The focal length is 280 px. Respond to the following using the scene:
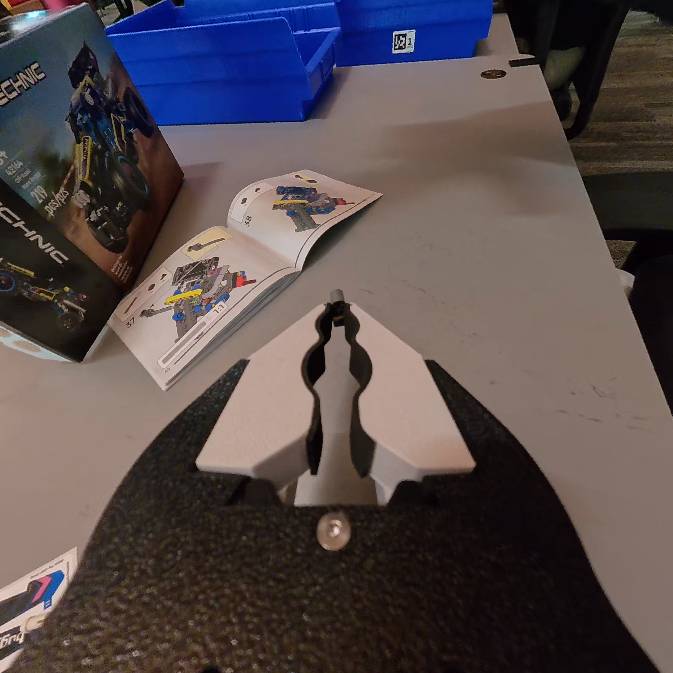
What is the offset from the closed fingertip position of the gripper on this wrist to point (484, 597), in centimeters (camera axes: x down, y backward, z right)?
(5.4, 11.0, 2.2)

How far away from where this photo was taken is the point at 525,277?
213 mm

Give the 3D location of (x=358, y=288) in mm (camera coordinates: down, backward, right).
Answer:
(-39, -226, 18)

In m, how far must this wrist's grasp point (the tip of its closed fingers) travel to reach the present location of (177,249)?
0.211

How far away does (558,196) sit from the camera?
25.7 centimetres

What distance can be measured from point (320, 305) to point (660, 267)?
295mm

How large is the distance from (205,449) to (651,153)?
2383 millimetres

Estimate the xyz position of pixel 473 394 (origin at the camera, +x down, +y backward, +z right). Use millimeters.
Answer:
(35, -171, 83)

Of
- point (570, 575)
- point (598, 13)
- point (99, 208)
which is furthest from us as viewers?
point (598, 13)

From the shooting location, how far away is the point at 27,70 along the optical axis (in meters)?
0.180

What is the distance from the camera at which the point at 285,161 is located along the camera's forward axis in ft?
1.132

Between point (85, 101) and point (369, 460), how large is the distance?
32.9 cm

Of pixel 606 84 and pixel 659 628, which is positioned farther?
pixel 606 84

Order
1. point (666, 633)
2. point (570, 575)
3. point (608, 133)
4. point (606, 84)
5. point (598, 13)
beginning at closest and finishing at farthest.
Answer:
point (570, 575), point (666, 633), point (598, 13), point (608, 133), point (606, 84)

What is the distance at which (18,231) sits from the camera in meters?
0.171

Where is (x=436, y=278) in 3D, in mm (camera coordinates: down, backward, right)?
(-46, -222, 79)

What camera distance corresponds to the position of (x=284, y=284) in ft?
0.768

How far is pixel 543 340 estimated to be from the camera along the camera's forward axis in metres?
0.184

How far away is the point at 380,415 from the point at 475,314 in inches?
6.13

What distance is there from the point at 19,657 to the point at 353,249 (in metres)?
0.300

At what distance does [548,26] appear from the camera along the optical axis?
662 mm

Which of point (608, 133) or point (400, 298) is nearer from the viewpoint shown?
point (400, 298)

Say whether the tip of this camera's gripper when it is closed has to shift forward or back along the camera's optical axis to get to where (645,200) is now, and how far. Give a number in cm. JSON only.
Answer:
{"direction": "forward", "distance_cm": 13.5}

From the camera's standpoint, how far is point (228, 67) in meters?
0.358

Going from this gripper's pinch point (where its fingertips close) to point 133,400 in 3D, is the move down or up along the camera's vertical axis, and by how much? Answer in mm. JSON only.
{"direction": "down", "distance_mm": 58}

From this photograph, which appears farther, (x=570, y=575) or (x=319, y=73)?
(x=319, y=73)

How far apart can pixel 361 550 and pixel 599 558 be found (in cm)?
15.1
